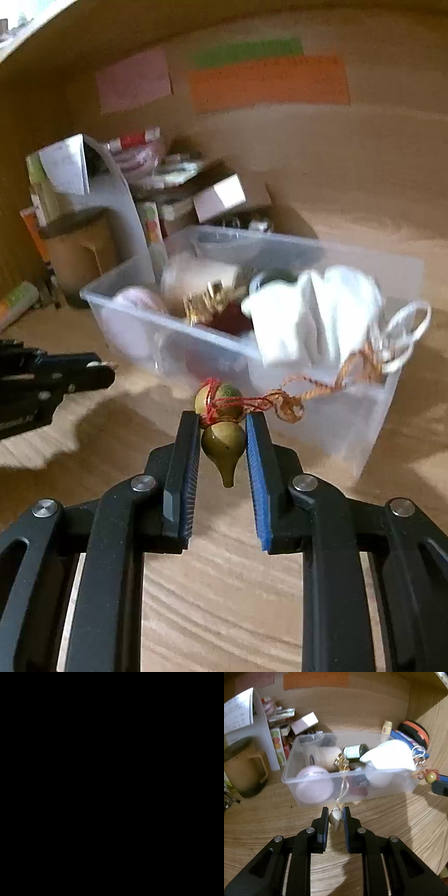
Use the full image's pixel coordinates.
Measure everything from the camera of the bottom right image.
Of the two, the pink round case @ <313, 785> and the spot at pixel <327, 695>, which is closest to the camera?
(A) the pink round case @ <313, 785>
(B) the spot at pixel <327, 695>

(A) the pink round case @ <313, 785>

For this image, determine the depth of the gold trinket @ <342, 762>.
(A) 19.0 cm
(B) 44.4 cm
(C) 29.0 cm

(A) 19.0 cm

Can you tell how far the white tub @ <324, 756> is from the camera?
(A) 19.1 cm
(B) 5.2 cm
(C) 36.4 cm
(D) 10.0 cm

(A) 19.1 cm

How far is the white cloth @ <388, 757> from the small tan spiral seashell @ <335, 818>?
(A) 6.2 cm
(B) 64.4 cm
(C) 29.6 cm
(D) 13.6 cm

(D) 13.6 cm

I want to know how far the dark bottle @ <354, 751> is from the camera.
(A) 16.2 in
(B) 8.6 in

(B) 8.6 in

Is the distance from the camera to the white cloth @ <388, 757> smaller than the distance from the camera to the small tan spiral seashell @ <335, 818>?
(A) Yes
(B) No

(B) No

